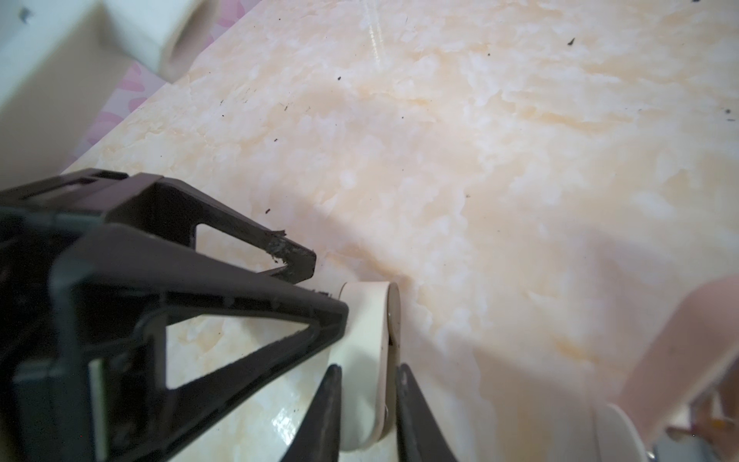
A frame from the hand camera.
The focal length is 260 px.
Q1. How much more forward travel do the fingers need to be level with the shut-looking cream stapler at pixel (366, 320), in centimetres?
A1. ~2.1 cm

